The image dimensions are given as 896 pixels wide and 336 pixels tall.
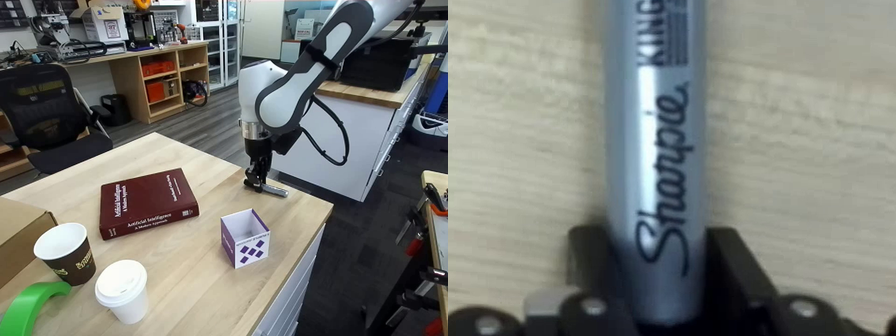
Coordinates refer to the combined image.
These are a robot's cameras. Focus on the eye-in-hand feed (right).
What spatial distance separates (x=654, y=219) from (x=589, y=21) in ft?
0.151

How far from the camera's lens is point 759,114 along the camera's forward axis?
0.570 ft

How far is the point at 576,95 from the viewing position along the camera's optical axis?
0.164 metres

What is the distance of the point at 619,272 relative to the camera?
154 mm

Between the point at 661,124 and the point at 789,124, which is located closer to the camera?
the point at 661,124

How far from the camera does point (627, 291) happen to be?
15.5 centimetres

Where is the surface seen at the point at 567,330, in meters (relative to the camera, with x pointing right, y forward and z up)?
(-0.017, 0.119, -0.027)

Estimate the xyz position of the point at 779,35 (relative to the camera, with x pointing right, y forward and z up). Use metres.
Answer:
(0.023, 0.171, 0.029)

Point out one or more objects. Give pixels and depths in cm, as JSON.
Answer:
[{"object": "marker", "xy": [656, 68], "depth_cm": 14.4}]

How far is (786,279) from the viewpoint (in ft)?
0.600

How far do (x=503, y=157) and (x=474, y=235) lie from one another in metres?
0.020

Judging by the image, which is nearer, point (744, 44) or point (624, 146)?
point (624, 146)

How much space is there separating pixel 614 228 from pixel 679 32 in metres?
0.042

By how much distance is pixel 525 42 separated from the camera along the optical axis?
0.523 ft

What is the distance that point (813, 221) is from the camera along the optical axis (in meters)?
0.181

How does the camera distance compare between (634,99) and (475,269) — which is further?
(475,269)

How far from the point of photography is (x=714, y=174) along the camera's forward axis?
0.572ft

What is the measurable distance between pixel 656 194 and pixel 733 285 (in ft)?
0.076
